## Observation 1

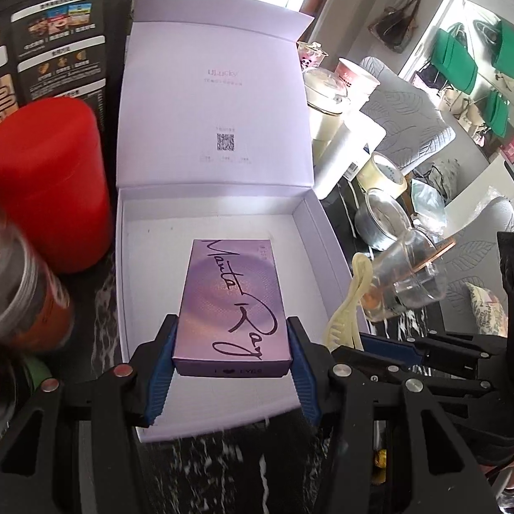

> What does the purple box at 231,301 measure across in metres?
0.050
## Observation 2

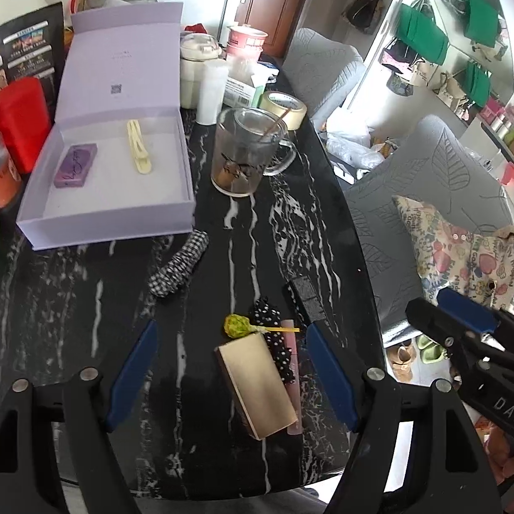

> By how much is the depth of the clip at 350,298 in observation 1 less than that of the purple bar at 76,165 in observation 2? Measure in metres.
0.179
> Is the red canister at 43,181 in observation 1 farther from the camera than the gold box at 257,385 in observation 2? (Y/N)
N
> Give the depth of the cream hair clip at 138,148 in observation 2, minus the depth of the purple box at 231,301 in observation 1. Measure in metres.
0.238
